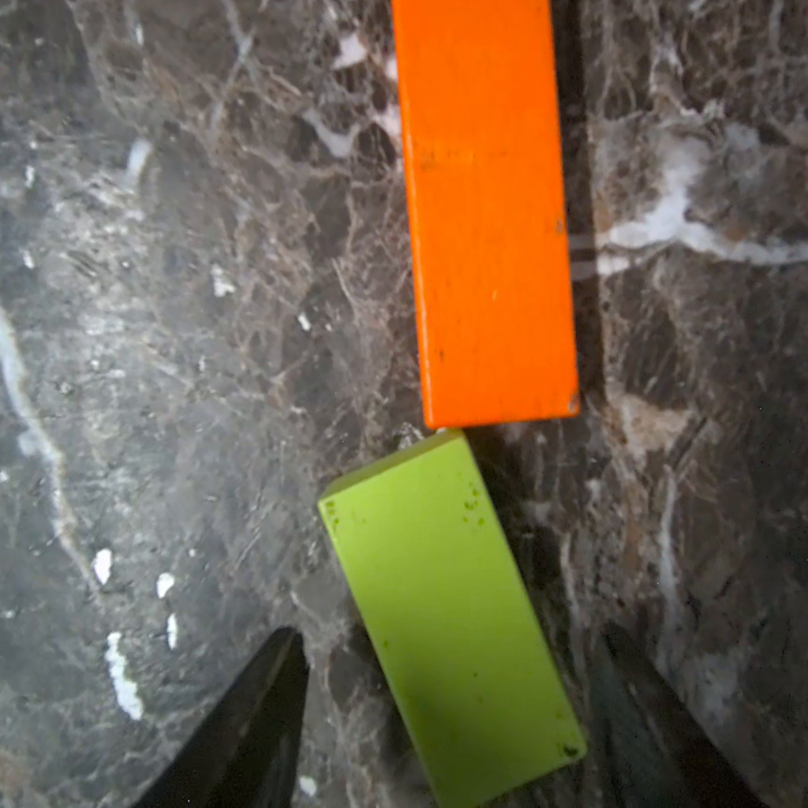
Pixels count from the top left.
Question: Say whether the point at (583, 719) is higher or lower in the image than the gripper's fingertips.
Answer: lower

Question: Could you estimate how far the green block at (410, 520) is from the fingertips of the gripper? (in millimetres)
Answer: 22

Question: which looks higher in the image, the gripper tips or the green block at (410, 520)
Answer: the green block at (410, 520)

